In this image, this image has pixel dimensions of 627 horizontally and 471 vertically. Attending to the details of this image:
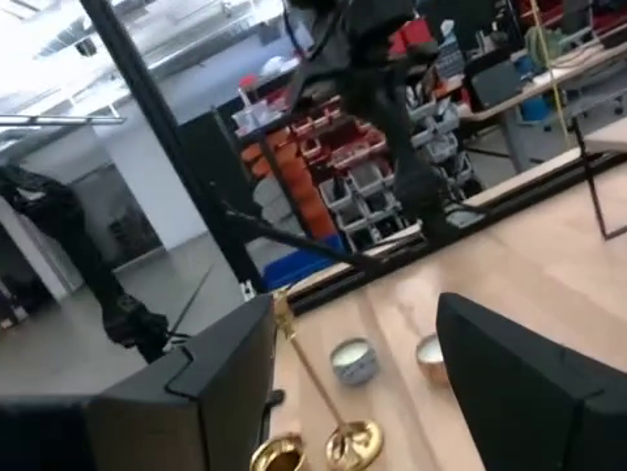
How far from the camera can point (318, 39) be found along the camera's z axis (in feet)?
1.470

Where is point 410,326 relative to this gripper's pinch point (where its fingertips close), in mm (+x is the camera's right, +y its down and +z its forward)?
(130, 112, 500)

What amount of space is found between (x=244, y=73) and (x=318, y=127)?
9.100ft

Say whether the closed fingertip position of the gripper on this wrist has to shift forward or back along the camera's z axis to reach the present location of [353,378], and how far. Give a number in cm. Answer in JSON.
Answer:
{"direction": "forward", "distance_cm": 42.4}

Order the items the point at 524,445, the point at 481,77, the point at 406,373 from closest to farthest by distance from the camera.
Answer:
the point at 524,445, the point at 406,373, the point at 481,77

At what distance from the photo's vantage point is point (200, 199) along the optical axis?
74.0cm

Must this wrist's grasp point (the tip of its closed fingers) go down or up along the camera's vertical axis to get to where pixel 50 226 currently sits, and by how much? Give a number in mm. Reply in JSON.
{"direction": "up", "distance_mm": 34}

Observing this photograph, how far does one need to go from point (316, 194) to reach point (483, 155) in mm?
2085

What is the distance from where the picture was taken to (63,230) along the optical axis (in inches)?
29.27

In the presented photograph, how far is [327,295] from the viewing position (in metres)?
0.807

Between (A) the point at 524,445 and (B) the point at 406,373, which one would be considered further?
(B) the point at 406,373

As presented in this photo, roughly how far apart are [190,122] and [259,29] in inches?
50.84

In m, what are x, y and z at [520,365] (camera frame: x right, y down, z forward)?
(0.034, 0.021, 0.069)

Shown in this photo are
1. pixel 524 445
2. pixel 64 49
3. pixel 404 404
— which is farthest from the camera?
pixel 64 49

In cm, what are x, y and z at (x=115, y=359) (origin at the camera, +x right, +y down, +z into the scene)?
(-168.6, 105.1, 357.7)

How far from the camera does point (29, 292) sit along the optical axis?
4985 millimetres

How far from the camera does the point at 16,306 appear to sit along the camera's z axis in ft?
16.347

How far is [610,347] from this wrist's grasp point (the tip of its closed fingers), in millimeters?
423

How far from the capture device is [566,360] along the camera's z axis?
0.068 m

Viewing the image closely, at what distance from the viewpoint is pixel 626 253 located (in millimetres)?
530

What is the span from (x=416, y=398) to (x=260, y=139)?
246.6 cm

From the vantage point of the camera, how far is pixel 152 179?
506.7 centimetres

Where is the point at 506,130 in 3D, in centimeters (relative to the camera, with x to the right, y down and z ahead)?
(124.1, -67.8, 271.6)

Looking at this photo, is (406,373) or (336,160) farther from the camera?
(336,160)

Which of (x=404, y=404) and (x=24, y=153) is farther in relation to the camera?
(x=24, y=153)

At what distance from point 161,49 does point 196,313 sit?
111.58 inches

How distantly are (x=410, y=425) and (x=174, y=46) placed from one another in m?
4.921
